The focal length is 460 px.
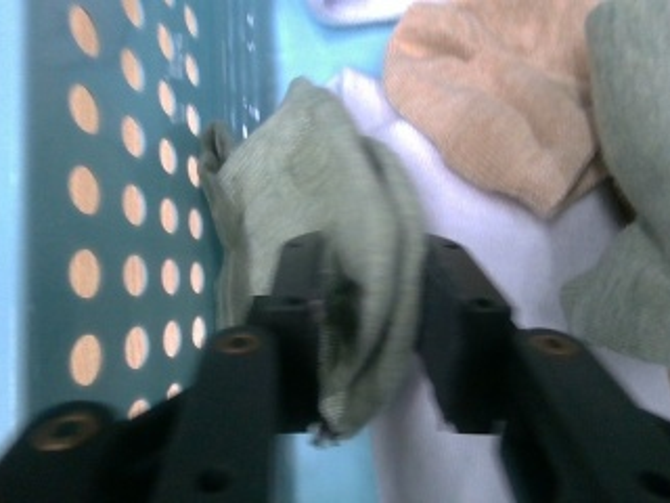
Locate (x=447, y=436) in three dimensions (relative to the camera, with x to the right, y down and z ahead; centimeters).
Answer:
(2.7, 4.5, 11.1)

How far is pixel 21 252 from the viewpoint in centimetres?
6.6

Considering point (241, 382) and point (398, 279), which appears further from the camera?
point (398, 279)

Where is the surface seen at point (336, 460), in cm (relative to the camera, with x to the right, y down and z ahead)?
(0.0, 6.3, 13.8)

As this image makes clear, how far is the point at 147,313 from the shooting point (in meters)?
0.098

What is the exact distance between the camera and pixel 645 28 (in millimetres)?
94

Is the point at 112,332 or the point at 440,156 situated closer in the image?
the point at 112,332

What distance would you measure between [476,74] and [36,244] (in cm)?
11.5

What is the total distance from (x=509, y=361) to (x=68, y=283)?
0.239 ft

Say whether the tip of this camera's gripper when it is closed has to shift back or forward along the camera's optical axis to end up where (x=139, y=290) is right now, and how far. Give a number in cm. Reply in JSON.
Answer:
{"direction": "back", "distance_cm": 1.8}

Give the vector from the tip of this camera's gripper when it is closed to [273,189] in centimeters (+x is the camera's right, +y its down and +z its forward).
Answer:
(-2.1, -2.2, 0.0)

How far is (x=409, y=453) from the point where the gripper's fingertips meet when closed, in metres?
0.045

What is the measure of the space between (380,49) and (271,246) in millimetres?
76

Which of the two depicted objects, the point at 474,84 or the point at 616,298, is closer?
the point at 616,298

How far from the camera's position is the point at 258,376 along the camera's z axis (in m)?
0.063

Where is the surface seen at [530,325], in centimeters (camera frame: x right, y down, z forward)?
(4.9, 1.9, 11.5)

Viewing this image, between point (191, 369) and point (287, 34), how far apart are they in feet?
0.359

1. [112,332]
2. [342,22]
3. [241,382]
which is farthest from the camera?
[342,22]

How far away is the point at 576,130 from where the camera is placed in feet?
0.378

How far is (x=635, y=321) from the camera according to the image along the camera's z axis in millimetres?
94

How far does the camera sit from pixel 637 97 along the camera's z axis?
9.4cm

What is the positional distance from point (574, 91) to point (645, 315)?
63 millimetres

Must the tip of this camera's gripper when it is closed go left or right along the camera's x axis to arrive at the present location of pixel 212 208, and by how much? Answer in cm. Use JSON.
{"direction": "left", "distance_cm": 3.7}

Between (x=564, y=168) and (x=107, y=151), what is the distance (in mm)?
104

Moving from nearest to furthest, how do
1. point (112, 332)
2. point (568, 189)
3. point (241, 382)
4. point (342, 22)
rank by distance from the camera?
1. point (241, 382)
2. point (112, 332)
3. point (568, 189)
4. point (342, 22)

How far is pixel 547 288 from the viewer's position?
0.117 meters

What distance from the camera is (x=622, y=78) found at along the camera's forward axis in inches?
3.77
